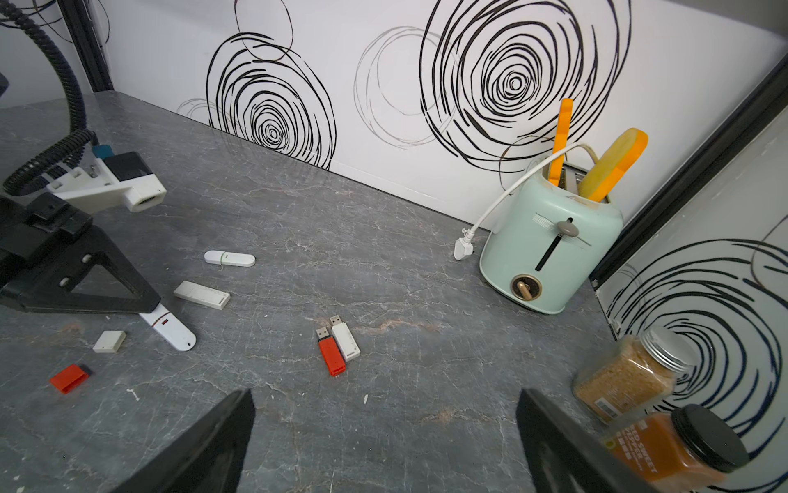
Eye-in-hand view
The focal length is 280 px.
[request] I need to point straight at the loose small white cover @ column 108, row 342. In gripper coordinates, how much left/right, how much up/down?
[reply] 10.4 inches left; 4.1 inches down
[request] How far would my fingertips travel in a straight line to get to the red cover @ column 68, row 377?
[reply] approximately 12.1 inches
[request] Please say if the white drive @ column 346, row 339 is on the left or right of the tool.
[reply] left
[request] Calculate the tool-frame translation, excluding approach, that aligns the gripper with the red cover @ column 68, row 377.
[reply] 10.7 inches left; 4.3 inches down
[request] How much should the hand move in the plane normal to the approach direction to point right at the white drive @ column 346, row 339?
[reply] 1.9 inches left; 5.7 inches down
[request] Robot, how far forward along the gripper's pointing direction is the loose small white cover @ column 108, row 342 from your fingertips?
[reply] approximately 5.1 inches
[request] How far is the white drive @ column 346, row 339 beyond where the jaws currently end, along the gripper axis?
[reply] approximately 6.9 inches
